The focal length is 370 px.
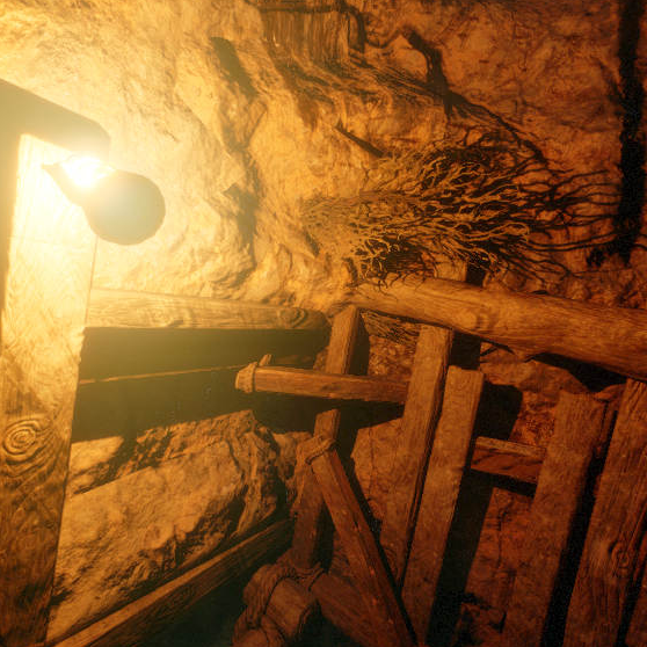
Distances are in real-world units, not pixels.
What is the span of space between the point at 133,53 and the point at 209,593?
3497mm

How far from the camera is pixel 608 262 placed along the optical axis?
8.37 feet

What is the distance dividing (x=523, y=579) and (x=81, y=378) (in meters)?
2.93

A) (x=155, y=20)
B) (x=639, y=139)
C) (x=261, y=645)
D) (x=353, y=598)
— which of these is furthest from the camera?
(x=353, y=598)

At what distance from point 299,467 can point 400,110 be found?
312cm

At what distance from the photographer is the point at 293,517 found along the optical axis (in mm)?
3393

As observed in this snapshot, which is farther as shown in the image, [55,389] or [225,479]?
[225,479]

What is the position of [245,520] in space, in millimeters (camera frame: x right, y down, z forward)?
(-605, 1526, 2924)

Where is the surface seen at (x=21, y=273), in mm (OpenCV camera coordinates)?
(-1102, -185, 1378)

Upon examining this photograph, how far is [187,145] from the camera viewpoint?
230 centimetres

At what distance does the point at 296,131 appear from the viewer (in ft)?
8.58

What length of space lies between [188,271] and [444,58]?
8.61ft

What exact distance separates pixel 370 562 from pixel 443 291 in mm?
2036

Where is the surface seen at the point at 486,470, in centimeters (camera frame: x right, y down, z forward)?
(118, 106, 266)

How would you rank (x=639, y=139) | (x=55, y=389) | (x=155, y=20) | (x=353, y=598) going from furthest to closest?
(x=353, y=598) → (x=639, y=139) → (x=155, y=20) → (x=55, y=389)

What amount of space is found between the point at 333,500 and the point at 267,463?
2.23 ft

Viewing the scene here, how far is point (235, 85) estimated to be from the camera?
2.38 meters

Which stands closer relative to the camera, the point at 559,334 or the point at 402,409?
the point at 559,334

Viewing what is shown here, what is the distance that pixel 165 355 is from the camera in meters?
2.18

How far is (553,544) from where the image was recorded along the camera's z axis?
2.35 m

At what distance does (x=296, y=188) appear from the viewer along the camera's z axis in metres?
2.89

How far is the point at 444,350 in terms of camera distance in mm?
2769

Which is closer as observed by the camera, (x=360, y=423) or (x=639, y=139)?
(x=639, y=139)
